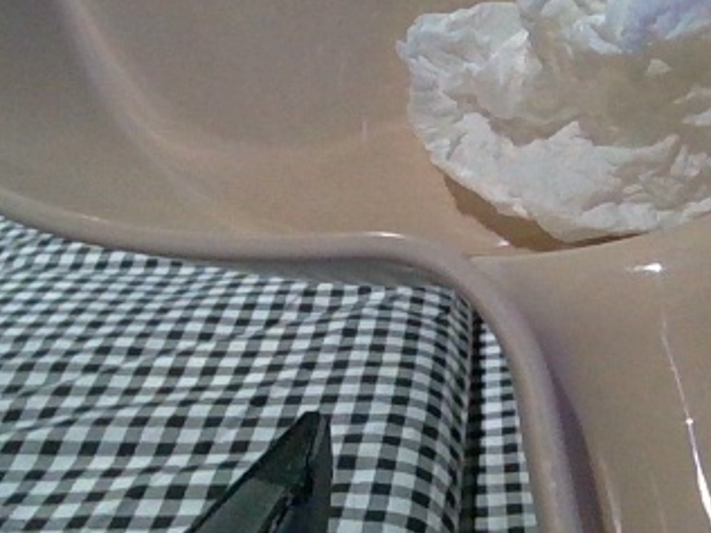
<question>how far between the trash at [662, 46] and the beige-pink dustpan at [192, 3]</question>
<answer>They're about 0.112 metres apart.</answer>
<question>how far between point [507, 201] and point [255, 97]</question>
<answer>They're about 0.075 metres apart.</answer>
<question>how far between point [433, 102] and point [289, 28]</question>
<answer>They're about 0.050 metres apart.</answer>
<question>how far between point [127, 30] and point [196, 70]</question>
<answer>They're about 0.019 metres apart.</answer>
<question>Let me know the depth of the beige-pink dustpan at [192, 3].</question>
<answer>The depth is 0.197 metres.</answer>
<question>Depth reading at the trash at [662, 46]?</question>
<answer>Depth: 0.118 metres.</answer>
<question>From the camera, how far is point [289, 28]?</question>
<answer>0.190 metres from the camera.</answer>
